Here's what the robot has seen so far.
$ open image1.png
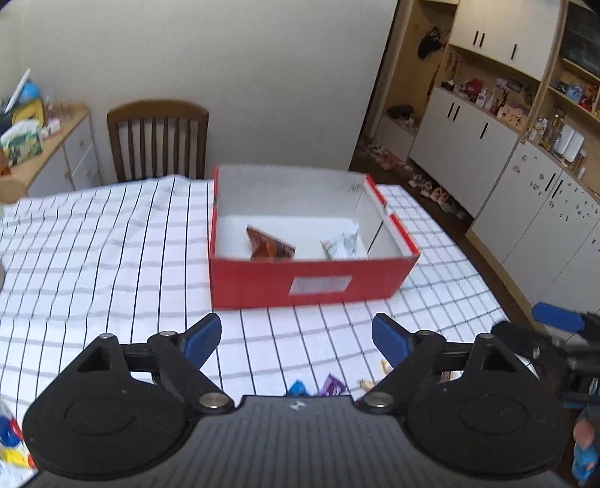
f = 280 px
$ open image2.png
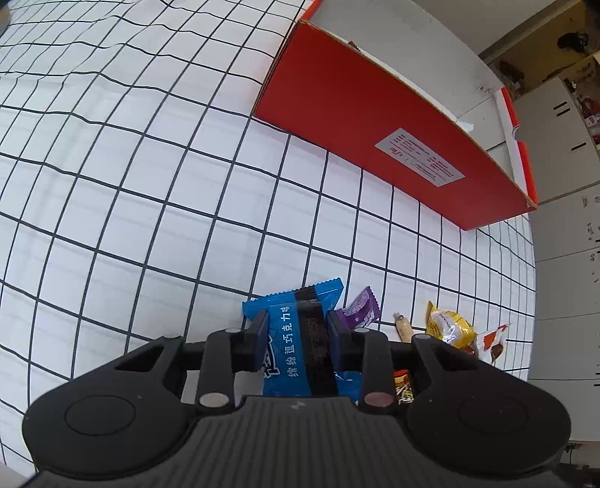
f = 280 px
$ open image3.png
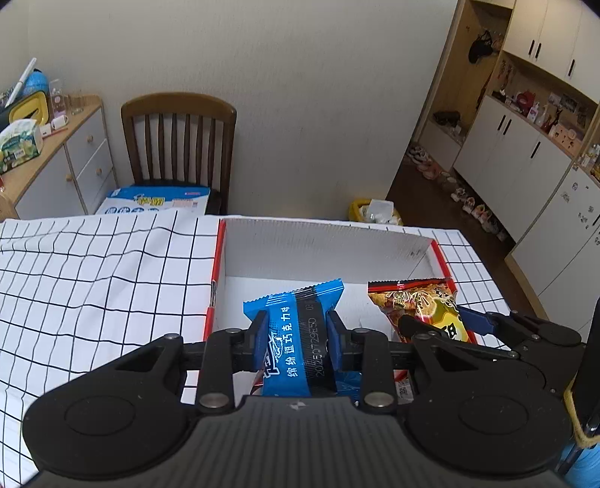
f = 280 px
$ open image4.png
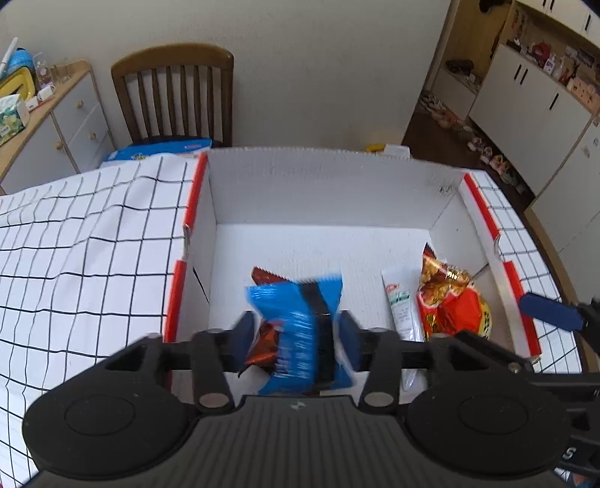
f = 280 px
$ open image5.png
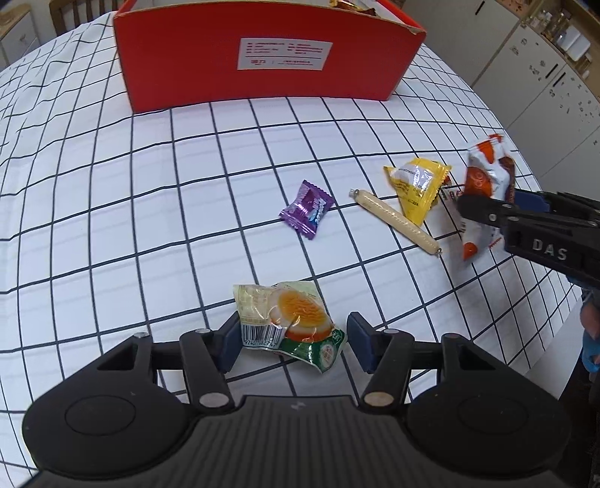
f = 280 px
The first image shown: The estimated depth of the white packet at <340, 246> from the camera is 43.7 cm.
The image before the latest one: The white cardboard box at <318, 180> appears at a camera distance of 26.7 cm.
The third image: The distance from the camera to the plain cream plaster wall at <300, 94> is 89.8 cm.
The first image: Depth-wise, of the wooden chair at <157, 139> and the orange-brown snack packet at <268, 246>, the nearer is the orange-brown snack packet.
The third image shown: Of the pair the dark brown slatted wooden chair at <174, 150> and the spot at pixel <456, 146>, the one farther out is the spot at pixel <456, 146>.
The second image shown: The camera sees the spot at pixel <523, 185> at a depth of 22.0 cm.
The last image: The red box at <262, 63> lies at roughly 20.0 cm from the camera.
